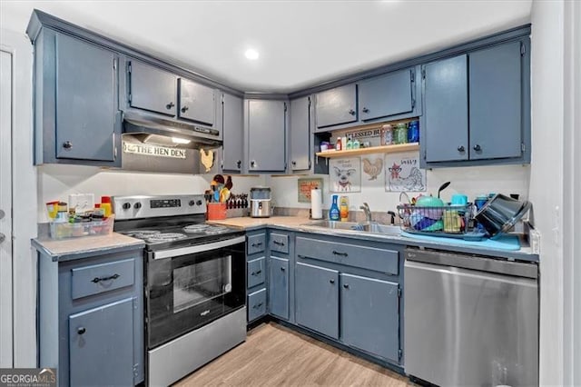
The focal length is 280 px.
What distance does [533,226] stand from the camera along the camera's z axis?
1626mm

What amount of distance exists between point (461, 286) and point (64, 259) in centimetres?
215

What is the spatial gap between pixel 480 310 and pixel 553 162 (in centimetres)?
104

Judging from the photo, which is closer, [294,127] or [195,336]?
[195,336]

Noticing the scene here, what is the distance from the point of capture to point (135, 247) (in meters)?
1.69

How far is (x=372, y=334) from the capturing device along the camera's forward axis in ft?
6.50

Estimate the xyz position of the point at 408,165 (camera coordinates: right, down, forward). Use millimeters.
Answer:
(1039, -243, 2469)

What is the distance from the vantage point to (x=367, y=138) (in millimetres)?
2676

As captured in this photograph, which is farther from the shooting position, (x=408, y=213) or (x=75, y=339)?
(x=408, y=213)

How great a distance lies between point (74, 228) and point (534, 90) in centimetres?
290

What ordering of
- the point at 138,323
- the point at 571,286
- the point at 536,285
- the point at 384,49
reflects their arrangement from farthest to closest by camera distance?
the point at 384,49
the point at 138,323
the point at 536,285
the point at 571,286

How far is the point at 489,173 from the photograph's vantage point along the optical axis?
2.09 metres

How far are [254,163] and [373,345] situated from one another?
1931 mm

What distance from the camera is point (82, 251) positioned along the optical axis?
1.48 meters

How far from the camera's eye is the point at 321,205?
2959mm

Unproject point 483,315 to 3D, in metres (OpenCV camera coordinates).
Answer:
(1.07, 0.68, 1.56)

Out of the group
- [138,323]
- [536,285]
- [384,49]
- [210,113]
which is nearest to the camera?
[536,285]

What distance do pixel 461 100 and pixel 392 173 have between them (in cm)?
81

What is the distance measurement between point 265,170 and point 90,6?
182 cm

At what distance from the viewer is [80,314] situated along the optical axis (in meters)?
1.49

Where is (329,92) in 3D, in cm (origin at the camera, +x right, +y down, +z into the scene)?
(38, -96, 268)

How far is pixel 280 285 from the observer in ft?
8.28
